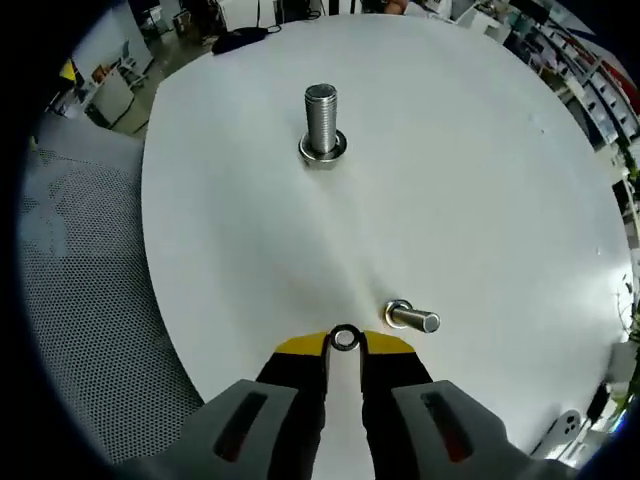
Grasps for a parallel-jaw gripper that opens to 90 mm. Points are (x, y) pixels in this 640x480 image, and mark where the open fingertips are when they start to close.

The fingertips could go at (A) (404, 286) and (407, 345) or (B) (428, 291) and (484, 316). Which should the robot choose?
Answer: A

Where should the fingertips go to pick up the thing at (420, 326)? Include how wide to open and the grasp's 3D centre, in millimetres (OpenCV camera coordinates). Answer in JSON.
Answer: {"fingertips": [[401, 343], [418, 290]], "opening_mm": 32, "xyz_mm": [42, 44, 109]}

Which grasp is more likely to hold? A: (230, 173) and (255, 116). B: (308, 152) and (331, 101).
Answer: B

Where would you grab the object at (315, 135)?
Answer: [[285, 125], [356, 116]]

